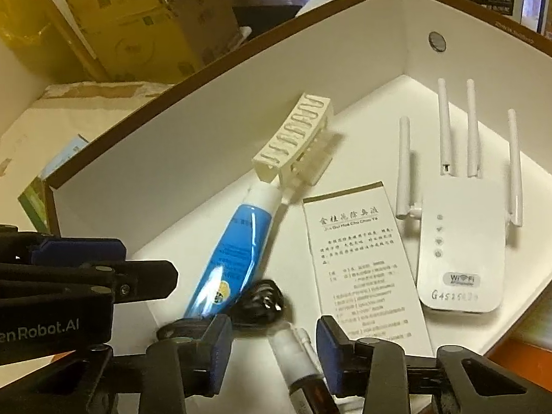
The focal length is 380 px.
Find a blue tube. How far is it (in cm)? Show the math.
Pixel: (224, 258)
Edges: (210, 315), (271, 182)
Span in the image = √((271 - 210)² + (315 - 182)²) = 146 px
True span ≈ 11.1 cm
Depth = focal length × true span / span in the image = 380 × 11.1 / 146 = 28.9 cm
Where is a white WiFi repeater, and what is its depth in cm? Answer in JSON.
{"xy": [461, 248], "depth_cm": 21.2}
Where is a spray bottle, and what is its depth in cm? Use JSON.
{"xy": [300, 370], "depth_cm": 22.6}
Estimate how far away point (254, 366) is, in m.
0.247
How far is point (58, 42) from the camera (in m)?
1.057
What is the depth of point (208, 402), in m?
0.241
